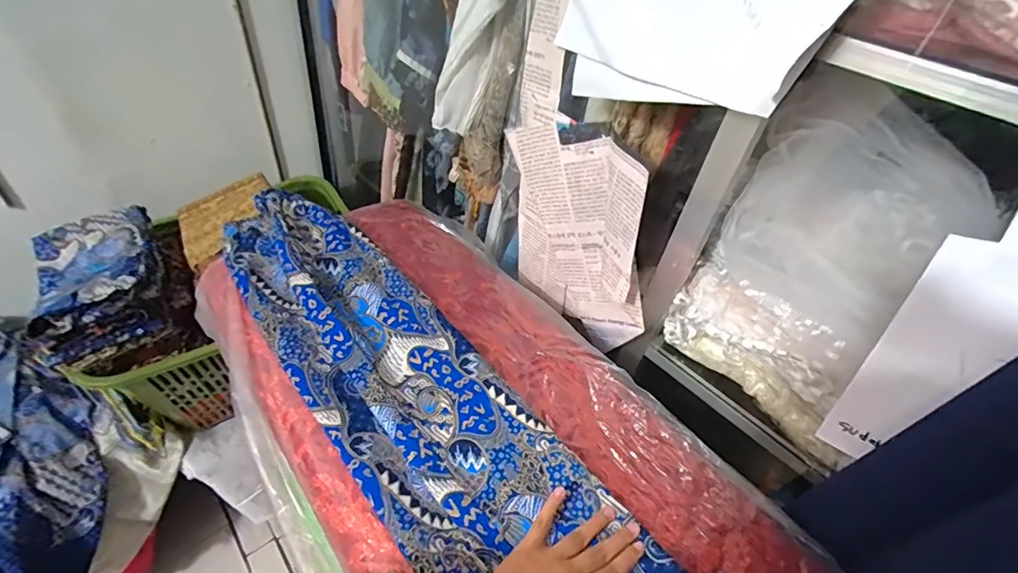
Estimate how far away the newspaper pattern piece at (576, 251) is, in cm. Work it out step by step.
Edges: (602, 135), (602, 351)
Real size ≈ 29.4 cm
Apparent size = 351 − 135 = 216 px
Focal length ≈ 470 px
Depth = focal length × real size / apparent size = 470 × 29.4 / 216 = 64.0 cm
